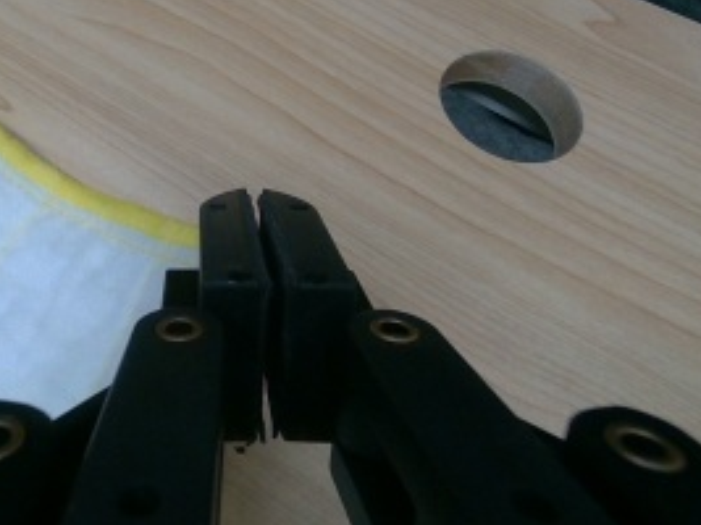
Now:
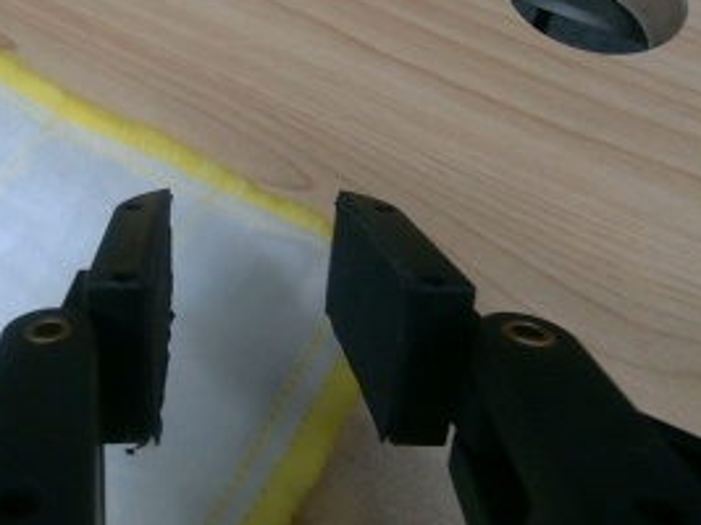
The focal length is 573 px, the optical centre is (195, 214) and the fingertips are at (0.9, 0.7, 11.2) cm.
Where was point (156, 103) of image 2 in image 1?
[134, 173]
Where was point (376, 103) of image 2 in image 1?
[322, 189]
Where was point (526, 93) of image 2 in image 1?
[446, 190]
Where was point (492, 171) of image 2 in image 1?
[411, 258]
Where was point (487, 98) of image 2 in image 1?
[414, 192]
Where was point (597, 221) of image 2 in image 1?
[491, 307]
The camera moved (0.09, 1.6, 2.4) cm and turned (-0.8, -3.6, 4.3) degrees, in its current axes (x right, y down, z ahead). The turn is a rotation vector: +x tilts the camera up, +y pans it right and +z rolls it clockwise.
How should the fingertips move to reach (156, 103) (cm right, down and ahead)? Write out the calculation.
Match in image 1: (134, 173)
Lens distortion: small
Without the rotation = (134, 173) rotated by (0.8, 3.6, -4.3) degrees = (167, 169)
Parallax in y = 169 - 103 = 66 px
Pixels from centre = 169 - 214 = -45 px
Depth = (focal length × move down - pixels from centre × move ahead) / parallax = (573 × 1.6 - (-45) × 2.4) / 66 = (916.8 - (-108)) / 66 = 1024.8 / 66 = 15.5 cm
Right of the camera = (x - centre x) × depth / focal length = (156 - 195) × 15.5 / 573 = -1.1 cm
Down from the camera = (y - centre y) × depth / focal length = (103 - 214) × 15.5 / 573 = -3.0 cm
From the fingertips = (right, down, depth) - fingertips = (-1.1, -3.0, 15.5) - (0.9, 0.7, 11.2) = (-2.0, -3.7, 4.3) cm
If I closed now, would that point be between the fingertips? no
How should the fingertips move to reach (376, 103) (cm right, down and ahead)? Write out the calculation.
Match in image 1: (322, 189)
Lens distortion: small
Without the rotation = (322, 189) rotated by (0.8, 3.6, -4.3) degrees = (358, 170)
Parallax in y = 170 - 103 = 67 px
Pixels from centre = 170 - 214 = -44 px
Depth = (focal length × move down - pixels from centre × move ahead) / parallax = (573 × 1.6 - (-44) × 2.4) / 67 = (916.8 - (-105.6)) / 67 = 1022.4 / 67 = 15.3 cm
Right of the camera = (x - centre x) × depth / focal length = (376 - 195) × 15.3 / 573 = 4.8 cm
Down from the camera = (y - centre y) × depth / focal length = (103 - 214) × 15.3 / 573 = -3.0 cm
From the fingertips = (right, down, depth) - fingertips = (4.8, -3.0, 15.3) - (0.9, 0.7, 11.2) = (3.9, -3.7, 4.1) cm
If I closed now, would that point be between the fingertips? no
